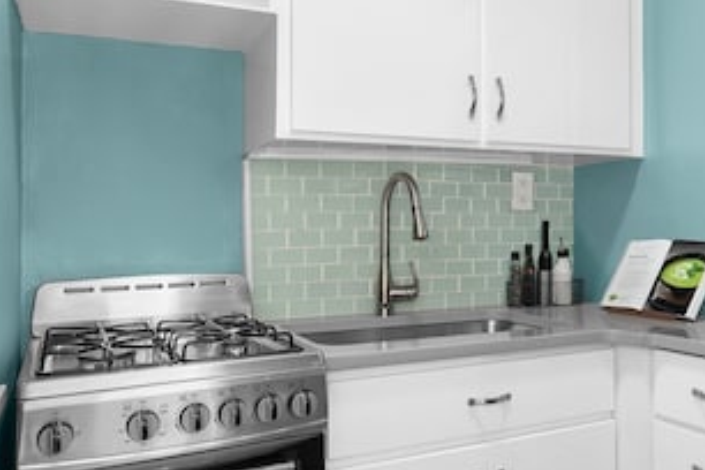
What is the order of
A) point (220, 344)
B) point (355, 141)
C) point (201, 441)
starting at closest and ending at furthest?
point (201, 441), point (220, 344), point (355, 141)

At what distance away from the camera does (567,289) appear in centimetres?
249

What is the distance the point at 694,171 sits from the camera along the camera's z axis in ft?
7.12

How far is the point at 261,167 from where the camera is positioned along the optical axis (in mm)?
2257

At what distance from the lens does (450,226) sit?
249cm

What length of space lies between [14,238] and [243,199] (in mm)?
631

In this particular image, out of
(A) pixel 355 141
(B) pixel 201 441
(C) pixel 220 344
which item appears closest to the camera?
(B) pixel 201 441

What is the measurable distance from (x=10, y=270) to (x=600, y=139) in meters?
1.77

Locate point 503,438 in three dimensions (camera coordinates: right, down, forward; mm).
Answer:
(388, 516, 1758)

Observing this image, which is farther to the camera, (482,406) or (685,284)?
(685,284)

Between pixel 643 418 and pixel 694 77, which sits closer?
pixel 643 418

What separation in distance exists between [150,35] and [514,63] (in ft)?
3.56

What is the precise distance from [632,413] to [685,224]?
71 centimetres

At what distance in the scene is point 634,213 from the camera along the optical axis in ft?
7.89

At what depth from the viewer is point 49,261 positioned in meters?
2.04

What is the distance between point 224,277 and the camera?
84.7 inches

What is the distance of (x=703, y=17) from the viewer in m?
2.13

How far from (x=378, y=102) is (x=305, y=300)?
689 mm

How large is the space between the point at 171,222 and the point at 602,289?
1.55m

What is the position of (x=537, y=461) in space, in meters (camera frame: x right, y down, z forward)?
(0.49, 0.59, 1.79)

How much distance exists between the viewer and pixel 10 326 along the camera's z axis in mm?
1784

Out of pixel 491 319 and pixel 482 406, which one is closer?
pixel 482 406

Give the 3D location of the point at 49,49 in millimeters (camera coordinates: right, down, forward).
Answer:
(-827, -515, 2055)
